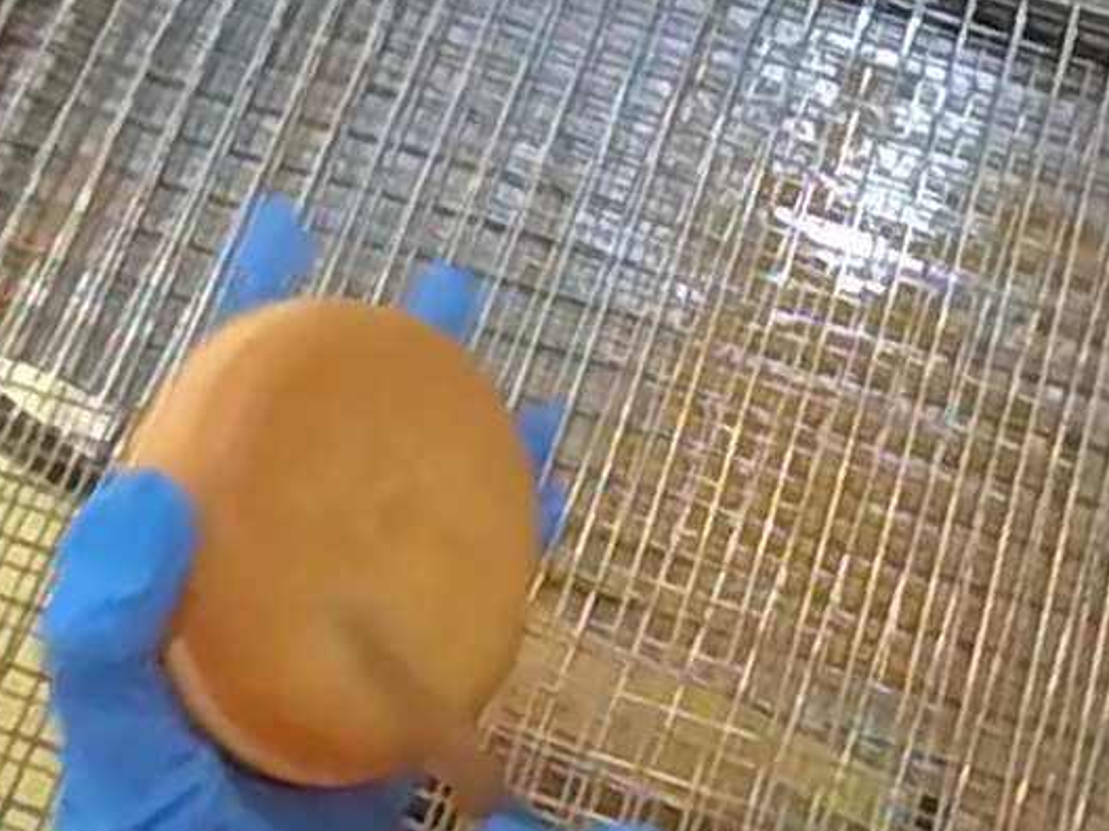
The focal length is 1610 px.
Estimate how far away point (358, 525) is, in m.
0.321
